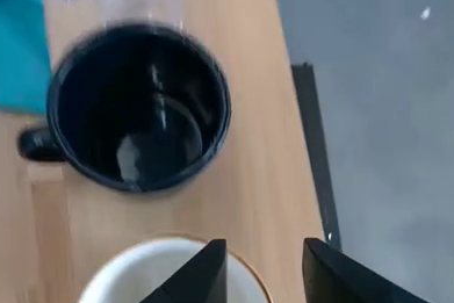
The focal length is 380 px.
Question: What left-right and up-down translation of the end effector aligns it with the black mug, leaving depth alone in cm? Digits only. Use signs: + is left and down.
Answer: [7.5, -1.9]

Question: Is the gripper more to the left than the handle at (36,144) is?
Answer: No.

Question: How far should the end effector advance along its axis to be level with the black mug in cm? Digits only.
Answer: 16.6

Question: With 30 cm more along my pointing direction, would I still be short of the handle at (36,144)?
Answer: No.

